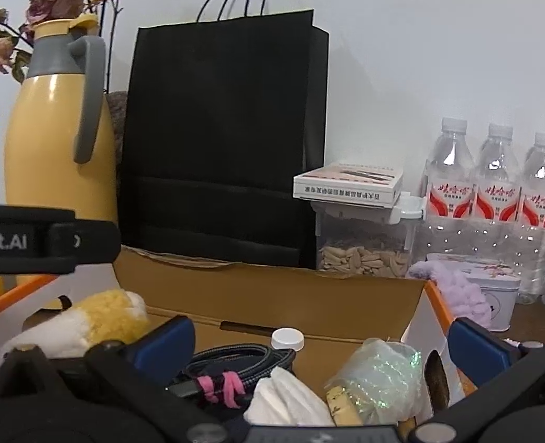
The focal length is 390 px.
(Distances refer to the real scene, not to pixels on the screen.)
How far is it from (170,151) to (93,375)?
1.384 feet

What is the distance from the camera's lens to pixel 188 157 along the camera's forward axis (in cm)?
46.6

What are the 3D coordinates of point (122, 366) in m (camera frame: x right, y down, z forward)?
(-0.035, 0.032, 0.080)

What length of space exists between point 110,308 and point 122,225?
1.031 ft

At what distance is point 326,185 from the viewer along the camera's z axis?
14.46 inches

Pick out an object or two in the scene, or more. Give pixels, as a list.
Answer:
- small tin (493, 292)

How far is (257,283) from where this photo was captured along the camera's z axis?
35.3 cm

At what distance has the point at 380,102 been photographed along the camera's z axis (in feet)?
1.59

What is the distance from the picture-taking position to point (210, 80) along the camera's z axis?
441 millimetres

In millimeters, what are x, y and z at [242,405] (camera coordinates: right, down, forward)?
(-20, 108, 213)

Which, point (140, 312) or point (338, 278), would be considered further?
point (338, 278)

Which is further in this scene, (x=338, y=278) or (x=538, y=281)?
(x=538, y=281)

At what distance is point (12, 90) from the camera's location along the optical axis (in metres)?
0.70

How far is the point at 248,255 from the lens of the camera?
452 millimetres

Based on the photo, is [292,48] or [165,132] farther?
[165,132]

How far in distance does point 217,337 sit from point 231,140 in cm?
21.9

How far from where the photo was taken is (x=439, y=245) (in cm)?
44.5

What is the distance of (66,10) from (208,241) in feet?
1.17
